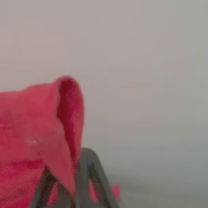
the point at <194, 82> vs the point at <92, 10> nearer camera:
the point at <92, 10>
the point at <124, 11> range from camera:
27.4cm
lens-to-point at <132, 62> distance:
30.8cm
